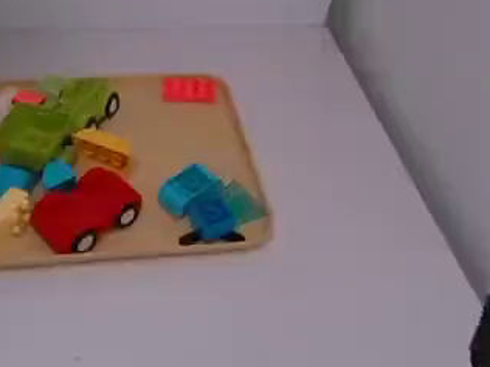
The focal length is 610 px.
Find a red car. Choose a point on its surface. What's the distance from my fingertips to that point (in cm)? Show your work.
Where the fingertips would meet: pixel (189, 332), depth ≈ 9.5 cm
Red car: pixel (86, 211), depth ≈ 54.5 cm
Forward = object depth - fingertip depth = 54.5 - 9.5 = 45.0 cm
Right of the fingertips ≈ -8.9 cm
Down from the fingertips ≈ 5.6 cm
Total distance = sqrt(forward^2 + right^2 + down^2) = sqrt(45.0^2 + (-8.9)^2 + 5.6^2) = 46.2 cm
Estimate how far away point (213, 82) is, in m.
0.750
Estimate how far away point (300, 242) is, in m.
0.571
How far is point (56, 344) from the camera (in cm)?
47.5
